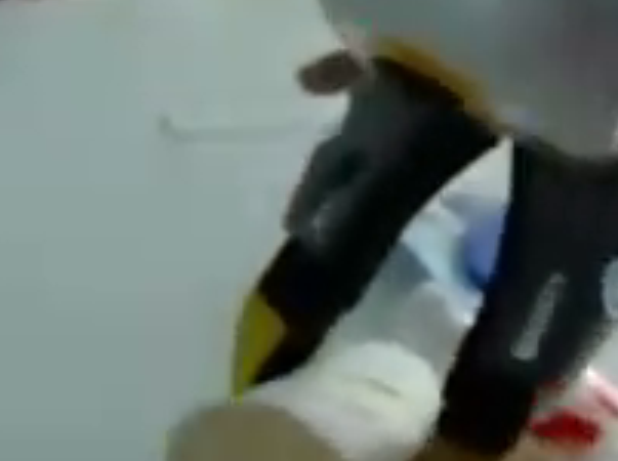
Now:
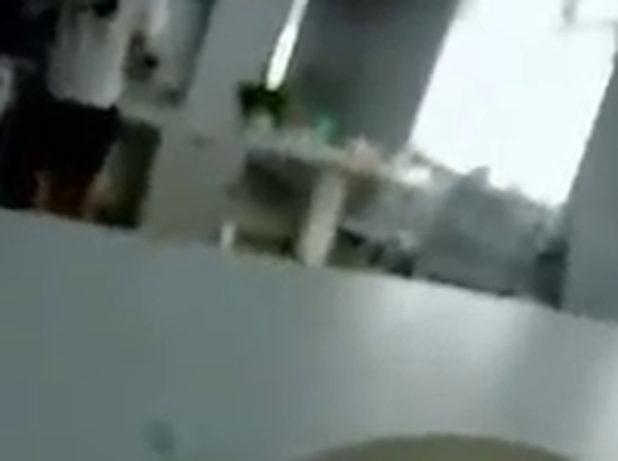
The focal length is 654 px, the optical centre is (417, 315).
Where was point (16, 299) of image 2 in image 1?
[13, 59]
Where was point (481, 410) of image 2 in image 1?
hidden
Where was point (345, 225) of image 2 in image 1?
out of view
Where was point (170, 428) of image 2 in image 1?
[175, 117]
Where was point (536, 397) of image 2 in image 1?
hidden
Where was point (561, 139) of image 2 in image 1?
out of view
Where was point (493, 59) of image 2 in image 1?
out of view
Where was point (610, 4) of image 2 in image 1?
out of view
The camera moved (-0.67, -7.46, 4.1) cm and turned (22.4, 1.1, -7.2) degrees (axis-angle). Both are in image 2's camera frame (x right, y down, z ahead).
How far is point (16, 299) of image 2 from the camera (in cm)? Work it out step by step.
In image 1: (13, 59)
Lens distortion: too large to triangulate
Estimated depth ≈ 57.7 cm
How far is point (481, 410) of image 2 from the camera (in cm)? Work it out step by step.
In image 1: hidden, so can't triangulate
Estimated depth ≈ 73.2 cm
